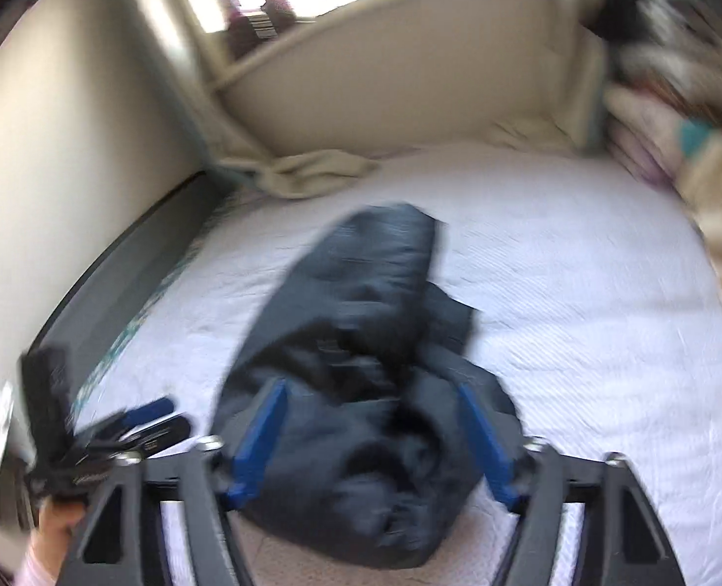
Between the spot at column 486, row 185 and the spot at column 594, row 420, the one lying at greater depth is the spot at column 486, row 185.
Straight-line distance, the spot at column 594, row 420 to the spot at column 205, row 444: 24.3cm.
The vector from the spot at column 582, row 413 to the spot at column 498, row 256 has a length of 22.0cm.
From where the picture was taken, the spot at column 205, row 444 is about 6.8cm away.
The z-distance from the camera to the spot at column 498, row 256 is 34.5cm.
